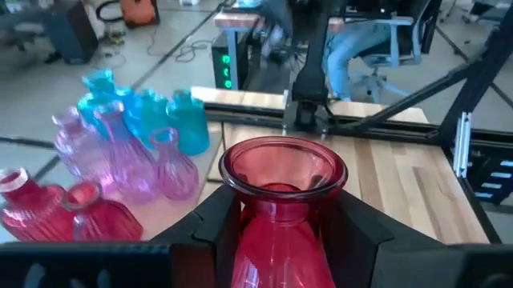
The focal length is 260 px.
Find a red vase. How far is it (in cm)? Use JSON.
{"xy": [284, 172], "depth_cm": 11.1}
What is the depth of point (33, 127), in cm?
213.1
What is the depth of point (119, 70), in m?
2.812
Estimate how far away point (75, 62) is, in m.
3.024
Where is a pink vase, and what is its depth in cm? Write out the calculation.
Position in the image: (131, 159)
Edge pixels: (110, 103), (145, 202)
Size in pixels = √((145 − 110)² + (202 − 103)²) = 105 px
Real size ≈ 14.7 cm
Distance = focal length × real size ÷ size in pixels = 260 × 14.7 ÷ 105 = 36.4 cm
